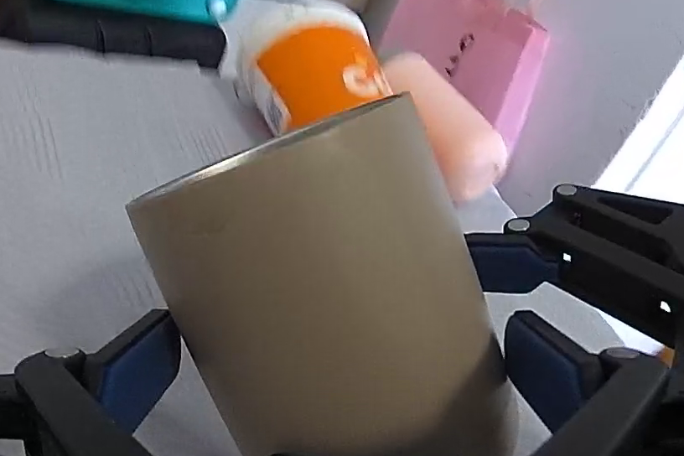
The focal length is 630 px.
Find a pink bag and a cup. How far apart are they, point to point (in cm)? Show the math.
Pink bag: at (471, 32), depth ≈ 101.2 cm
Cup: at (313, 266), depth ≈ 11.4 cm
Gap in the image plane ≈ 33.8 cm
Depth gap = 101.2 - 11.4 = 89.8 cm
Total distance = sqrt(gap in the image plane^2 + depth gap^2) = sqrt(33.8^2 + 89.8^2) = 96.0 cm
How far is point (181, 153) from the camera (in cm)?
32.6
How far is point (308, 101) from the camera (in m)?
0.34
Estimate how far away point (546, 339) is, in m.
0.12
